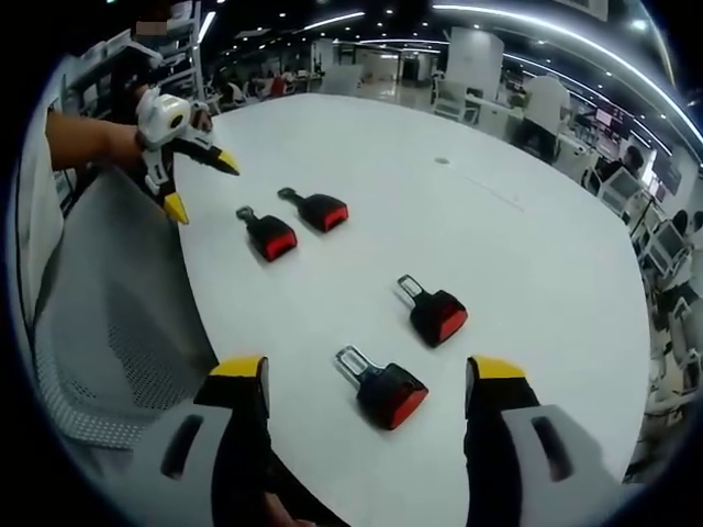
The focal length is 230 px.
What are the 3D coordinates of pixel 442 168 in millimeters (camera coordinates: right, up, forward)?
(228, 259, 569)

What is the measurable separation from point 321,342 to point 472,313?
18.4cm

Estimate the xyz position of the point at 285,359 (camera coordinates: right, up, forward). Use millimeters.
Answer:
(-74, -96, 213)

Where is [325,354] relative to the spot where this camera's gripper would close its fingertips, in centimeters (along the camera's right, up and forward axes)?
(-3.7, -2.9, 9.6)

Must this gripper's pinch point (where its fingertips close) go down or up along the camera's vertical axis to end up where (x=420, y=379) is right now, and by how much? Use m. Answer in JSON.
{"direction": "down", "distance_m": 0.052}

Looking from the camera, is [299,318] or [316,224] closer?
[299,318]

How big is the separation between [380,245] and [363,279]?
7.0 cm

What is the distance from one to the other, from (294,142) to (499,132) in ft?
9.079

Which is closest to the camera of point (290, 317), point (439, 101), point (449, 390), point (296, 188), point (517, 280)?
point (449, 390)

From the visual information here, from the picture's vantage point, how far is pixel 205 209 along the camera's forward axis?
1.290 ft

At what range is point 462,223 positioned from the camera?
39.4cm

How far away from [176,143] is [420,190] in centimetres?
46.5

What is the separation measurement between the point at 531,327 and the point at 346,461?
0.900 feet

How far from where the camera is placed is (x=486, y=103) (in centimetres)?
209.7

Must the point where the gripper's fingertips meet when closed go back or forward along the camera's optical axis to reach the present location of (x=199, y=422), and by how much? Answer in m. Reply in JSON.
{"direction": "back", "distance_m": 0.076}

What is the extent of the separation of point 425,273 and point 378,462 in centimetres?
23.4

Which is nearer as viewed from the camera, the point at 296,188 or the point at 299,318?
the point at 299,318

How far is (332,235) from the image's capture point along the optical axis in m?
0.348

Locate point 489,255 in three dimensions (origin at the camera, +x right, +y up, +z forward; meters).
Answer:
(0.213, 0.014, 0.337)

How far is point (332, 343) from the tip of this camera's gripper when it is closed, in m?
0.111

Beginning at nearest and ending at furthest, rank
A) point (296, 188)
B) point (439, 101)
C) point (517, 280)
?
point (517, 280)
point (296, 188)
point (439, 101)

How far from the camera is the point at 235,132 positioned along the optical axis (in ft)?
2.599

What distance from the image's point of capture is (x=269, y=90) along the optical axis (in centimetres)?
280.2

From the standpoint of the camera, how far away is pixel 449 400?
188mm

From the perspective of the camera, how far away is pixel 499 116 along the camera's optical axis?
2.064 m

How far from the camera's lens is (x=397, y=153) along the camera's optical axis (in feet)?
1.947

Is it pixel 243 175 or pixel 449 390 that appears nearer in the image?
pixel 449 390
